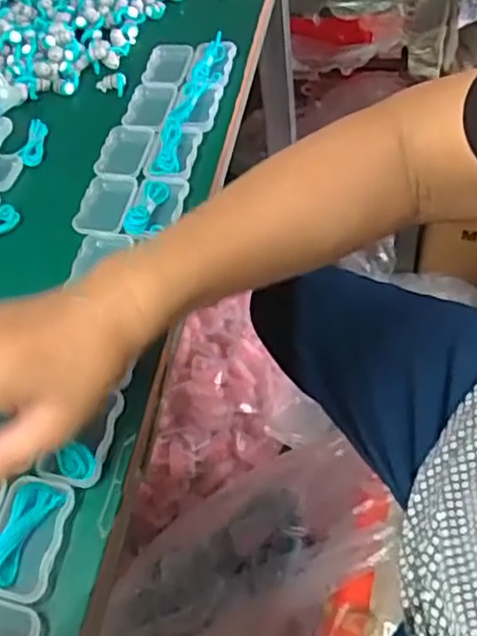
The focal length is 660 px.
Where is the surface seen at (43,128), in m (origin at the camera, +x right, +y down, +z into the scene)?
(-0.166, -0.160, 0.532)

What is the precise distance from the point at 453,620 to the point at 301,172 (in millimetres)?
250

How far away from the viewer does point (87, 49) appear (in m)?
0.587

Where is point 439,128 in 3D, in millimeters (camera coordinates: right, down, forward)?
(104, -99, 343)

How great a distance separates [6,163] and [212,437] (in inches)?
23.35

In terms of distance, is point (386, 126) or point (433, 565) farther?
point (433, 565)

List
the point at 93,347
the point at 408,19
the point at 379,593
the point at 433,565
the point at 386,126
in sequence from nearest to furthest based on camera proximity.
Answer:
the point at 93,347, the point at 386,126, the point at 433,565, the point at 379,593, the point at 408,19

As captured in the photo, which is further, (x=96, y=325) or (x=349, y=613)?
(x=349, y=613)

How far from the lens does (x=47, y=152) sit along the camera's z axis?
1.722ft

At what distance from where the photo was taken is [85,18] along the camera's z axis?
60.8cm

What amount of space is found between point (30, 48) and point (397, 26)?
1.633ft

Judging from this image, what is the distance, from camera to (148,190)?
0.472 metres

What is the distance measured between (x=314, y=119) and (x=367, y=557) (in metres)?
0.808

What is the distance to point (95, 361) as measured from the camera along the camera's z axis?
30.0 cm

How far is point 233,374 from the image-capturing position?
106.9 cm

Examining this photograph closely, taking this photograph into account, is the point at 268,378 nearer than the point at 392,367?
No

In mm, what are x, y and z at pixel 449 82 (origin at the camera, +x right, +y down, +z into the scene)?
(116, -130, 358)

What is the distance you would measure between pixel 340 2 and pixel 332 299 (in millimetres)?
460

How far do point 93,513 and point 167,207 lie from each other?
0.215 m

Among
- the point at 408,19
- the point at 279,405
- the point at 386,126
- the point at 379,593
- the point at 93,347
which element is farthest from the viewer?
the point at 279,405

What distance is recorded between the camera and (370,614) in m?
0.538

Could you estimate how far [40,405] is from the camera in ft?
0.963

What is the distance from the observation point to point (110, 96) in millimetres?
559
